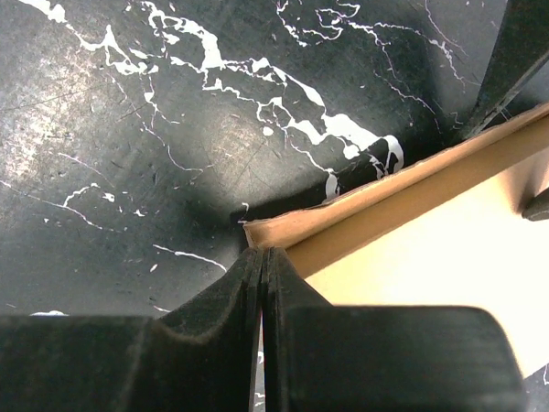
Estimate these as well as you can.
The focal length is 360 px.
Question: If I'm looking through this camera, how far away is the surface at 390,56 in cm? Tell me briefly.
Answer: Roughly 17.2 centimetres from the viewpoint.

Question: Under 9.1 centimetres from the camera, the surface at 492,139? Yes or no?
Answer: no

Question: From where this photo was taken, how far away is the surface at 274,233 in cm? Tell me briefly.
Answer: Depth: 16.0 centimetres.

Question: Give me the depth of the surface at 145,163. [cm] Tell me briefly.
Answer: 15.2 centimetres or so.

